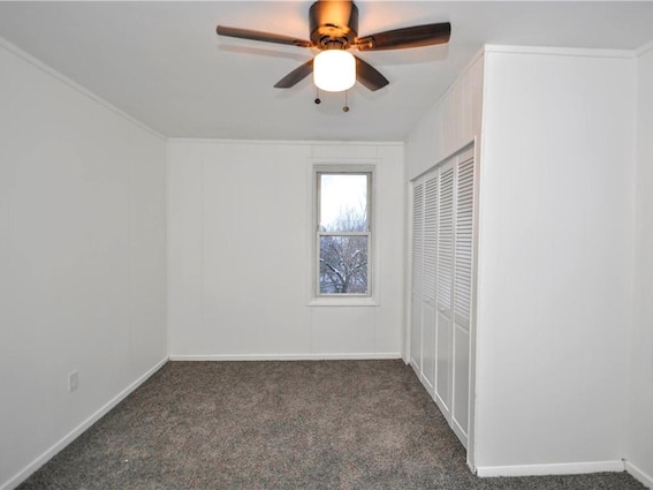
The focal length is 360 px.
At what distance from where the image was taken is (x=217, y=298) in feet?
13.2

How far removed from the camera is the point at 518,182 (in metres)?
2.02

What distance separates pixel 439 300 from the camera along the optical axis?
2.86m

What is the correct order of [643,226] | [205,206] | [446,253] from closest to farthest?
[643,226], [446,253], [205,206]

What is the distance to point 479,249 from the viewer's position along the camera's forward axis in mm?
2038

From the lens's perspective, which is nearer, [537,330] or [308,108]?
[537,330]

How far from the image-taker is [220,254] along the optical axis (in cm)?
402

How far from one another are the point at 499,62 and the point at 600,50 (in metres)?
0.58

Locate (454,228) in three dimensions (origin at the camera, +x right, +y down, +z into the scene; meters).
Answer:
(0.90, -0.11, 2.54)

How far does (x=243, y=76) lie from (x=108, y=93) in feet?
3.59

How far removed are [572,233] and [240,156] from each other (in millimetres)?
3187

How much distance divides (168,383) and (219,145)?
244cm

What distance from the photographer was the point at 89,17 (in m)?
1.78

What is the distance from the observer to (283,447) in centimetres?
237

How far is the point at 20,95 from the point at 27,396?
169cm

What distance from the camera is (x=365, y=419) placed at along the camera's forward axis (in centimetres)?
272

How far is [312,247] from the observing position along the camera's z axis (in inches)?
159

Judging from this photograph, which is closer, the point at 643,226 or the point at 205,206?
the point at 643,226

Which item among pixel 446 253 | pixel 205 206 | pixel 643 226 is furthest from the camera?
pixel 205 206

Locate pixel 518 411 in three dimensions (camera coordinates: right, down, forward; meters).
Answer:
(1.10, 0.95, 2.05)

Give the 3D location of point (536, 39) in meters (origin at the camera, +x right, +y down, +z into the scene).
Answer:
(1.12, -1.09, 1.91)

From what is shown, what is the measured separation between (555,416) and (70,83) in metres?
3.66

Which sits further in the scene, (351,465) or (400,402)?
(400,402)
